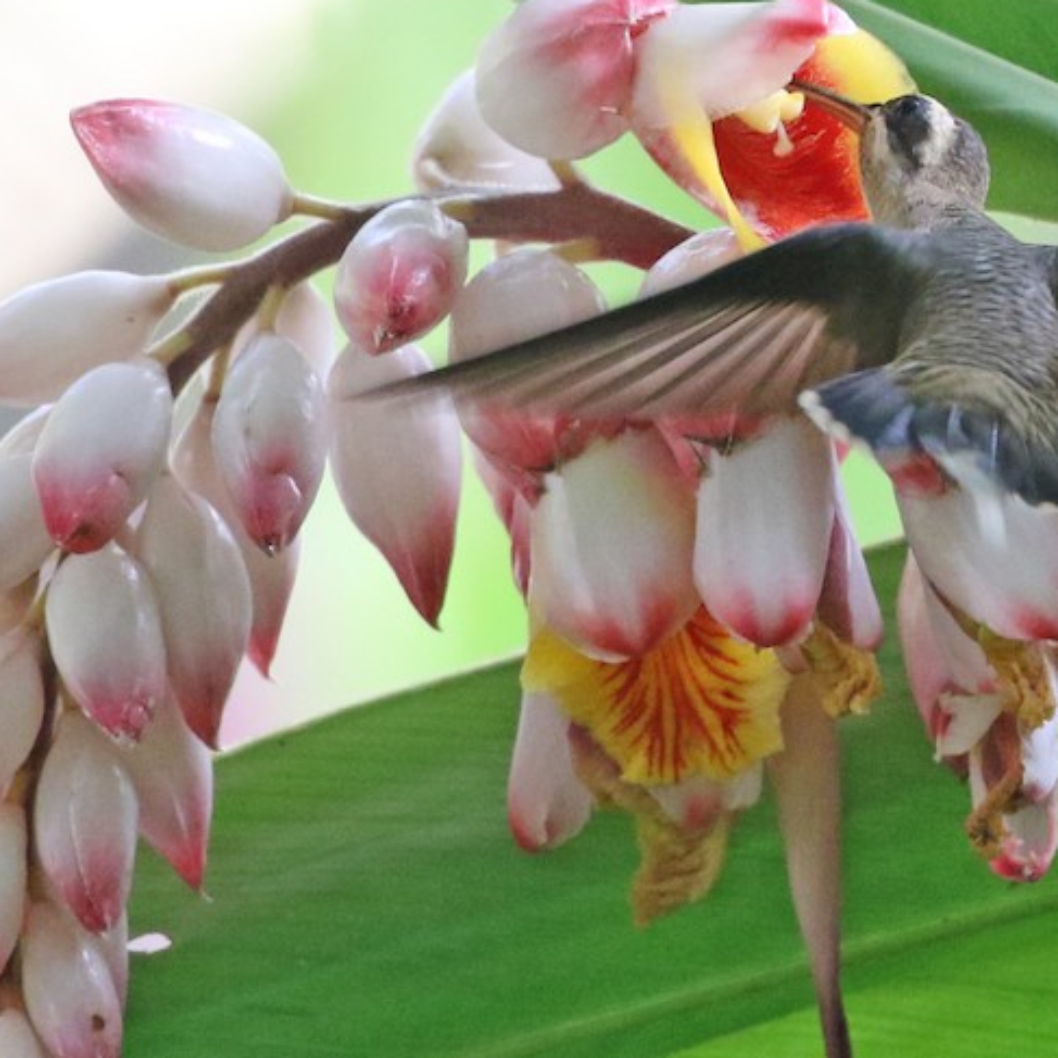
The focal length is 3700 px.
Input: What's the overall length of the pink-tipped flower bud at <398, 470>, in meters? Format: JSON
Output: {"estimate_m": 0.029}
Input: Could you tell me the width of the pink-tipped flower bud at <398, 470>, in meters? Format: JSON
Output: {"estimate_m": 0.013}
